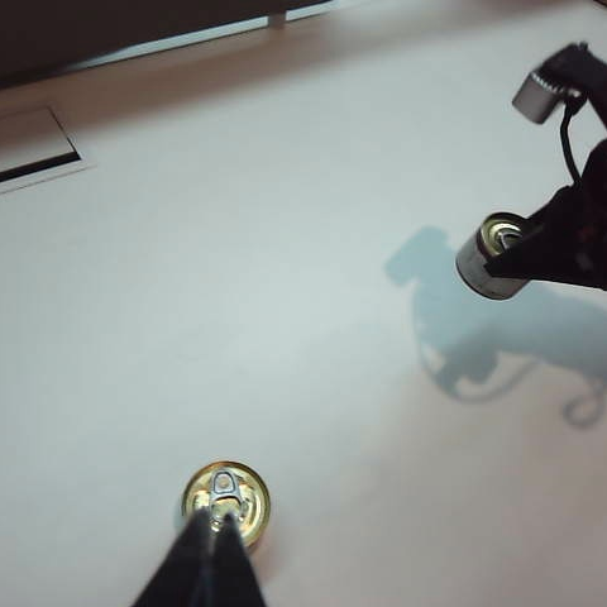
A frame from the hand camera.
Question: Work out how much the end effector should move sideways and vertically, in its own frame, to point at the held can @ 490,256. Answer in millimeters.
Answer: Right: 159 millimeters; down: 84 millimeters

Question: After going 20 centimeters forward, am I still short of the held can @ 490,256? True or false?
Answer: True

